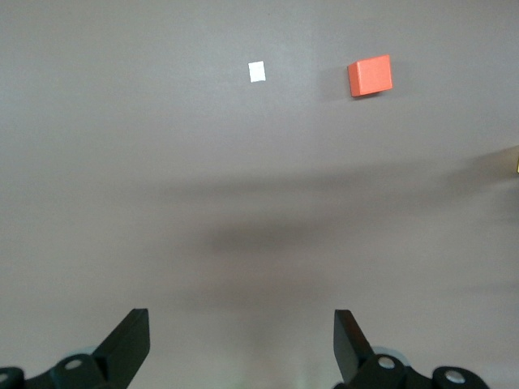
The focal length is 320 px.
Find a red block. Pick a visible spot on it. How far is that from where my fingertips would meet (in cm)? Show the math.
Where the fingertips would meet: pixel (242, 316), depth ≈ 16.4 cm
Red block: pixel (370, 73), depth ≈ 46.4 cm
Ahead = object depth − fingertip depth = 46.4 − 16.4 = 30.0 cm
Right of the fingertips ≈ 17.1 cm
Down from the fingertips ≈ -24.7 cm
Straight-line distance = √(ahead² + right² + down²) = √(30.0² + 17.1² + (-24.7)²) = 42.5 cm
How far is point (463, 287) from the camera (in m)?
0.609
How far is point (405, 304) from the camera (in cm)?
61.7
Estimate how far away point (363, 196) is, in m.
0.559
